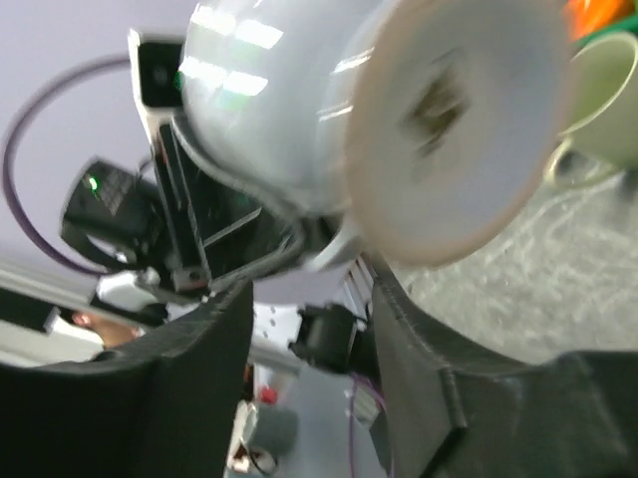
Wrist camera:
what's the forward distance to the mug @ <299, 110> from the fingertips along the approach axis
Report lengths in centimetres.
1.5

